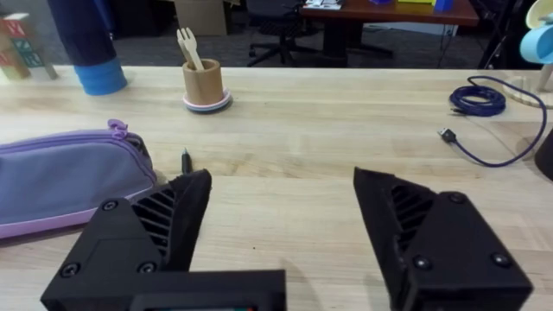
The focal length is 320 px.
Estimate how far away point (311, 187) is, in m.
0.387
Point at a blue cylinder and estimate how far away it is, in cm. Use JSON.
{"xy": [102, 79], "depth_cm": 55.4}
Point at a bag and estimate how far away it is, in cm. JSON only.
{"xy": [67, 169], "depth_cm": 31.0}
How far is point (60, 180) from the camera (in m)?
0.311
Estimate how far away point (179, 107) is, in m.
0.533
